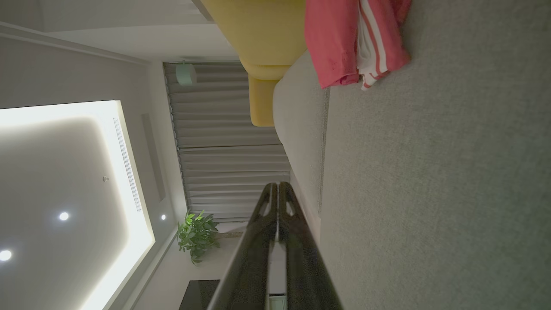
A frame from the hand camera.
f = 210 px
> Give a pixel on the potted plant, and its distance along the optical axis in m.
(196, 234), 3.20 m
> depth check: point (369, 107) beyond the golden fruit?
can't see any golden fruit
